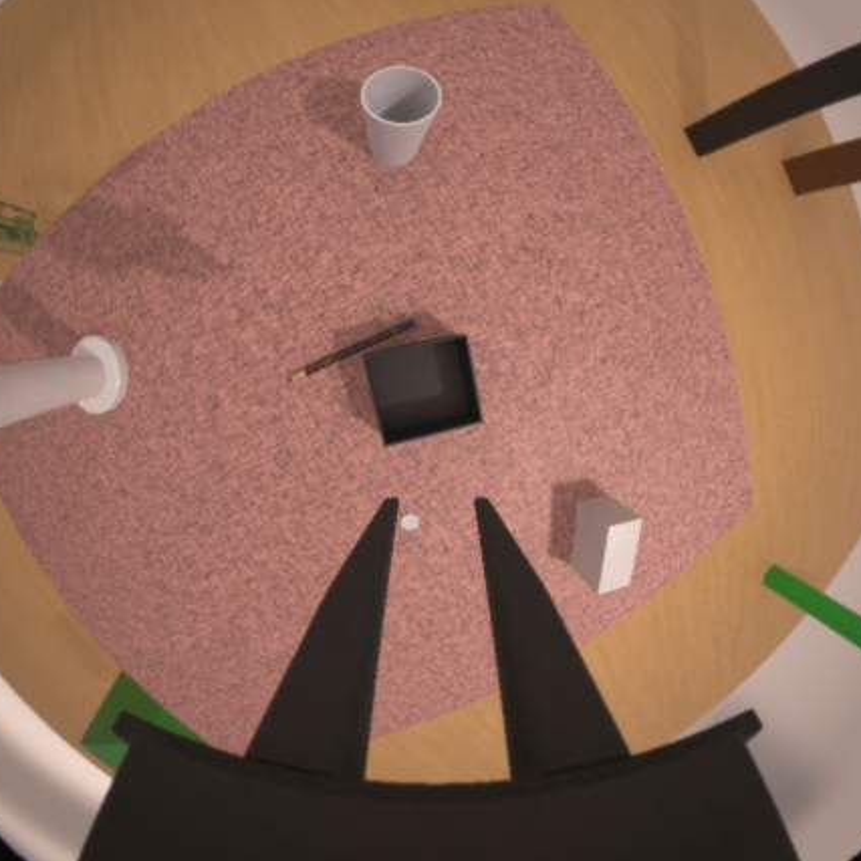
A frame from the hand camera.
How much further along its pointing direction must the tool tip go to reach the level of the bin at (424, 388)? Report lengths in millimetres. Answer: 260 millimetres
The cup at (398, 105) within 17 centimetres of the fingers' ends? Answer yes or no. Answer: no
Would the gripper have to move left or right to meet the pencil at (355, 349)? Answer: left
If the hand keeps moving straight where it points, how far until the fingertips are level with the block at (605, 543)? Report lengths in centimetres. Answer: 19.6 centimetres
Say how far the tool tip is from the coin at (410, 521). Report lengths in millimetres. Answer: 297 millimetres
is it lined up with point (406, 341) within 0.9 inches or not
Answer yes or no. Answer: no
